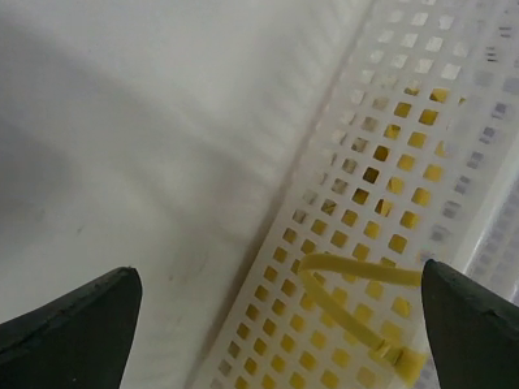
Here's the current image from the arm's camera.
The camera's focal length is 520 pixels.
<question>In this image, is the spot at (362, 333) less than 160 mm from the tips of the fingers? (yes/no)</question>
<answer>yes</answer>
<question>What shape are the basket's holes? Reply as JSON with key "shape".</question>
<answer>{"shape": "square"}</answer>
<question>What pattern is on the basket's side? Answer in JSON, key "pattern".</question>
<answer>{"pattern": "grid of holes"}</answer>
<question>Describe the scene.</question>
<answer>A pale plastic basket with perforated sides stands against a plain white surface, seen at a tilt. Something yellow shows through its holes, and a bent yellow piece is visible in front of the gripper. Two dark gripper fingers reach in from the lower corners.</answer>
